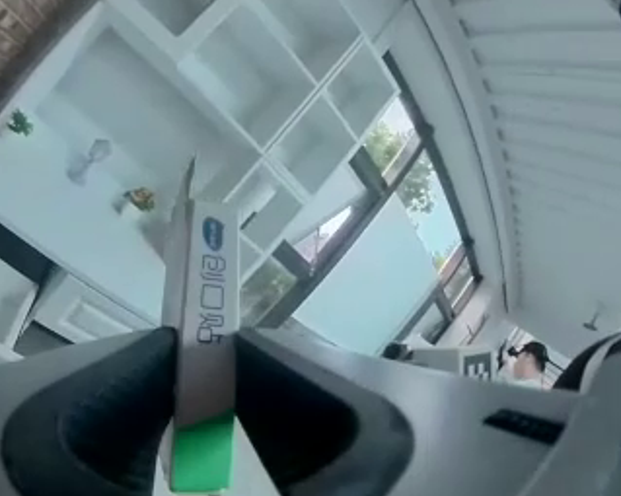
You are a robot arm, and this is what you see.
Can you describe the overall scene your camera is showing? My view is tilted, showing a bright room with white shelving, windows with trees outside and a ribbed white ceiling. Two dark gripper fingers are holding a slim carton with a green end and blue printing. On the right, a person wearing something dark on their head is visible in the background.
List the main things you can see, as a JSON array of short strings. ["gripper fingers", "slim carton", "white shelves", "small plants", "windows", "trees", "person", "black keyboard-like object", "ribbed ceiling"]
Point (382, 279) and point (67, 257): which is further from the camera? Point (382, 279)
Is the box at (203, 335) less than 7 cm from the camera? No
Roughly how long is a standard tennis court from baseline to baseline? About 23.8 metres (78 feet)
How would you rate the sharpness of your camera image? Rather soft and slightly blurry
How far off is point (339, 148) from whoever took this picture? Roughly 119.9 cm
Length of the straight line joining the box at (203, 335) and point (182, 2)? Roughly 94.2 cm
